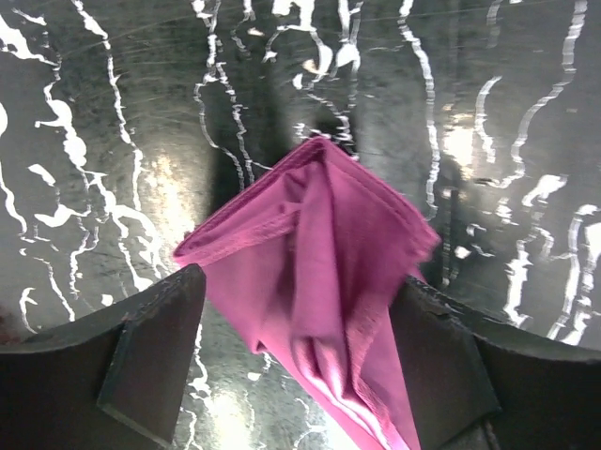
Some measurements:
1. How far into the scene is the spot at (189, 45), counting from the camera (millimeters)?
154 mm, roughly.
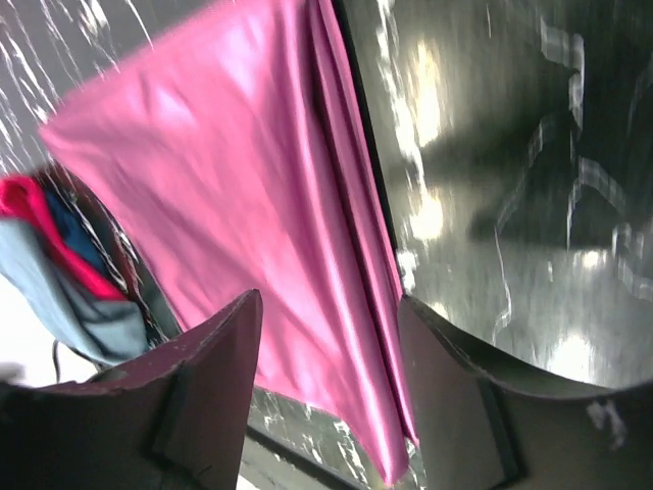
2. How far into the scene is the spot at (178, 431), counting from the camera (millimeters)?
75 mm, roughly.
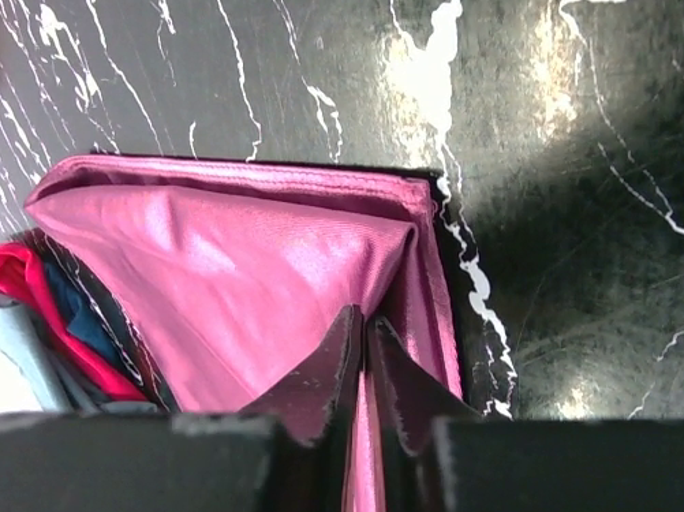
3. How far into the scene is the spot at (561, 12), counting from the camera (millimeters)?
93 mm, roughly.
